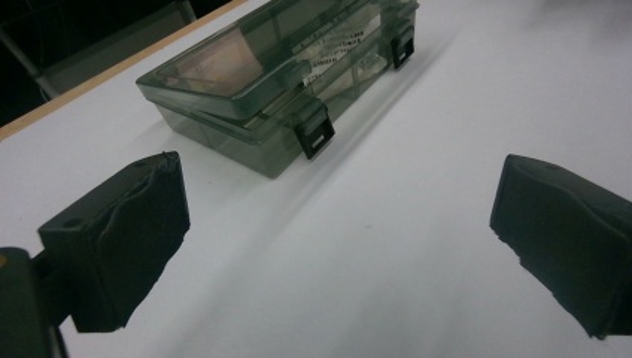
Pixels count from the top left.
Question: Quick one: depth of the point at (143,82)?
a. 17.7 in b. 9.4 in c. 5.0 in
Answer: b. 9.4 in

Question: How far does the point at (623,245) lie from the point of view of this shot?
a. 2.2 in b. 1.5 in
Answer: a. 2.2 in

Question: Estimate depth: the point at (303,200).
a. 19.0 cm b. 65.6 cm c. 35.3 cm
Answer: a. 19.0 cm

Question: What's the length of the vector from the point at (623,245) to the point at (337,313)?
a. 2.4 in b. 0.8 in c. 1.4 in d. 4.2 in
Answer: d. 4.2 in

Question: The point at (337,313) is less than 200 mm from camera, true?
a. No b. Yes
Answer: b. Yes

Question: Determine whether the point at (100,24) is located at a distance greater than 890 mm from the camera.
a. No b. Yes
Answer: b. Yes

